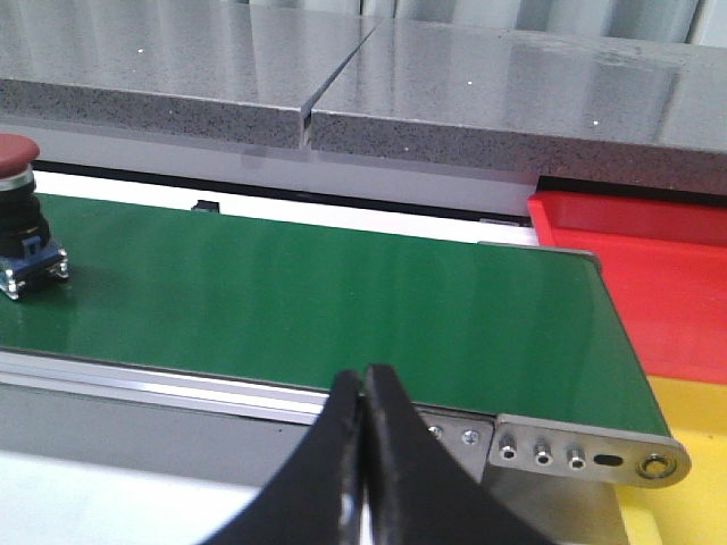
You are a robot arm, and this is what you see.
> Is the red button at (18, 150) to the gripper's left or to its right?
Left, as far as I can tell.
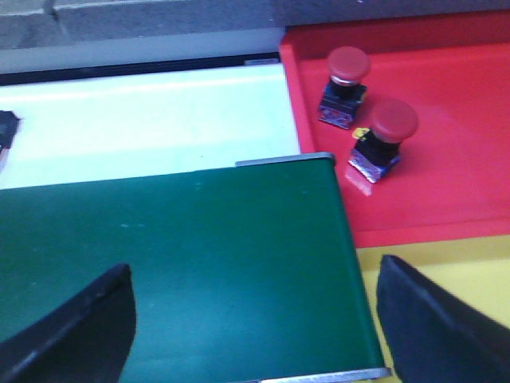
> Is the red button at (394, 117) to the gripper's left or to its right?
Right, as far as I can tell.
